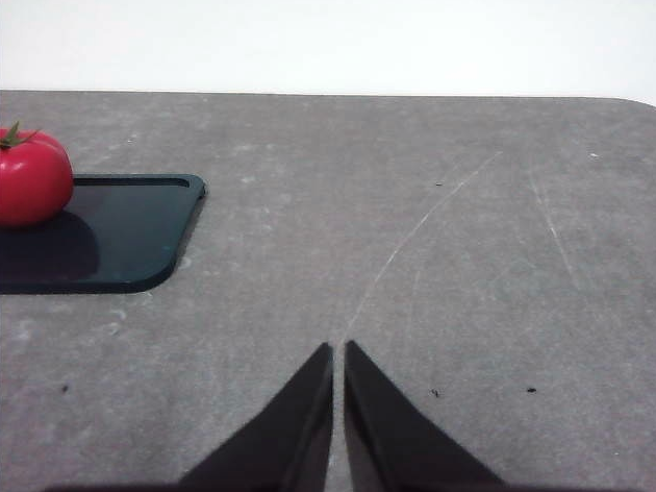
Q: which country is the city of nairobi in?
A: kenya
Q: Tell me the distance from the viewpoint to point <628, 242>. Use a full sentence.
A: Point <628, 242> sits 37.7 cm from the camera.
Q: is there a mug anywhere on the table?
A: no, there's no mug in view.
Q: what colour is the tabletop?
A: the tabletop is grey.
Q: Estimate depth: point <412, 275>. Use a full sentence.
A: Relative to the camera, point <412, 275> sits at a depth of 33.6 cm.
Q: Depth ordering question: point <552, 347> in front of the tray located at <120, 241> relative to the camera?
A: yes
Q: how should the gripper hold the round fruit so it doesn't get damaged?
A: gently, around its sides
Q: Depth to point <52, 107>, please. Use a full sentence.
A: In this image, the depth of point <52, 107> is roughly 61.3 cm.
